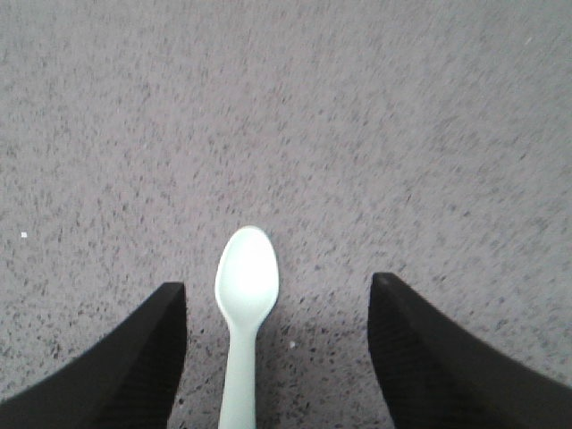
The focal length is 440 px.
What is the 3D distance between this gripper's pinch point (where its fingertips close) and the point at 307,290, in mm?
133

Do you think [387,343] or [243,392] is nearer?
[387,343]

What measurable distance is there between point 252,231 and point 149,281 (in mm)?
64

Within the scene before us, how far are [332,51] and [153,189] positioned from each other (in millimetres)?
187

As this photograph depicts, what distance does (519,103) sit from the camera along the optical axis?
33.4 centimetres

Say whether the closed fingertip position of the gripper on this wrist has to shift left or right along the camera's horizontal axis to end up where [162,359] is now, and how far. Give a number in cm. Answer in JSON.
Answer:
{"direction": "left", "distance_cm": 2.4}

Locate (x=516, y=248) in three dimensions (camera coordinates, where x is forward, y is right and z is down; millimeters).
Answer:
(265, 143, 31)

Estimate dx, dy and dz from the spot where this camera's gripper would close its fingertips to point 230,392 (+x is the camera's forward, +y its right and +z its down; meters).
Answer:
(0.090, -0.021, 0.062)

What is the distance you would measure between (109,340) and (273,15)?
0.36 metres

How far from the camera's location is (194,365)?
0.23 metres

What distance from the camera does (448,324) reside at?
0.09 meters

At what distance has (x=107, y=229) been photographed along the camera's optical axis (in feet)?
0.89

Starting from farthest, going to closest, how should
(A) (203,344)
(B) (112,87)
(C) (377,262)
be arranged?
(B) (112,87) → (C) (377,262) → (A) (203,344)

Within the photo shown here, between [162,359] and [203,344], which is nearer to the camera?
[162,359]

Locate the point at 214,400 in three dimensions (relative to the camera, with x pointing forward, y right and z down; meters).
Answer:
(0.219, -0.028, 0.099)

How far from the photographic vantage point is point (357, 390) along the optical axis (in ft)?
0.73

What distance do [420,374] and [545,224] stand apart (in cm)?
23.3

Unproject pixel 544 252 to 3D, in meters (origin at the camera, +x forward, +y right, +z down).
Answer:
(0.264, 0.159, 0.033)

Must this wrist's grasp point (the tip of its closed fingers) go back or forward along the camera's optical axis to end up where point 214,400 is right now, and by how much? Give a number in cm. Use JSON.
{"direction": "forward", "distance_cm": 9.8}

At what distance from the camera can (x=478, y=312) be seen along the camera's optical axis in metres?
0.24

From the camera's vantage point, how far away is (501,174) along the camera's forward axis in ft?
0.97

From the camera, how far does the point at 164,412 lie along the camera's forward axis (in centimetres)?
10.1

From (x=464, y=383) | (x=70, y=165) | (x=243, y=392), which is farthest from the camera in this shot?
(x=70, y=165)

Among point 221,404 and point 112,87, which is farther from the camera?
point 112,87

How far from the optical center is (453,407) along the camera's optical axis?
0.07m

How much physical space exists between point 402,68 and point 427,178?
4.29 inches

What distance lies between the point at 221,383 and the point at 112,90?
0.23 m
